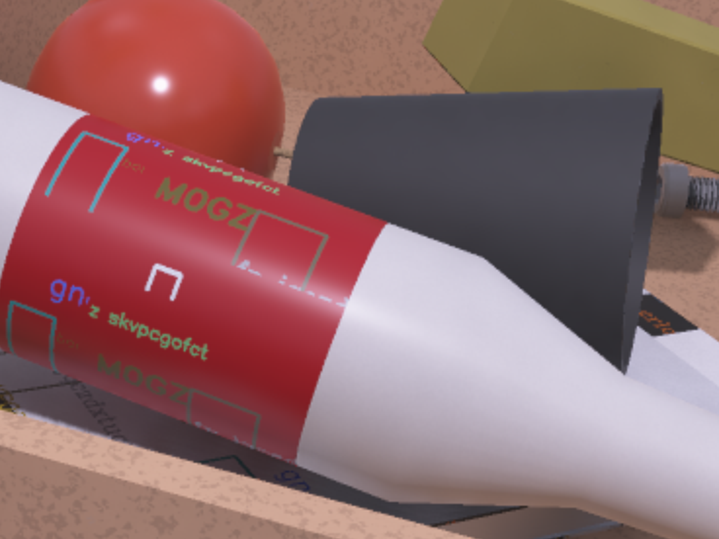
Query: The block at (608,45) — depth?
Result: ~0.511 m
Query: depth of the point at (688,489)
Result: ~0.406 m
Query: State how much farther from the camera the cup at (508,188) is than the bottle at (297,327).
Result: ~0.070 m
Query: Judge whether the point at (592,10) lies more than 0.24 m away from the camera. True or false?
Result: True
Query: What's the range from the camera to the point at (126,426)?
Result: ~0.445 m
